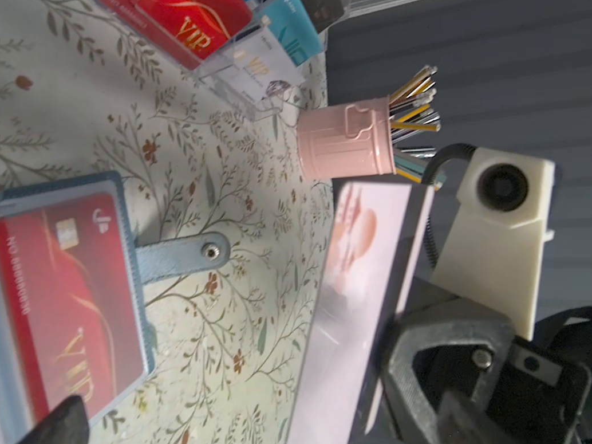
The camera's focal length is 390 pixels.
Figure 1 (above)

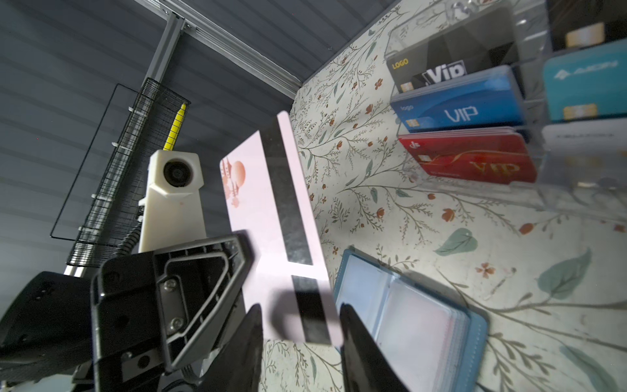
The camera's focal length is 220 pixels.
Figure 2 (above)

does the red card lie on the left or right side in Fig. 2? right
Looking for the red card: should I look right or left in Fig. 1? left
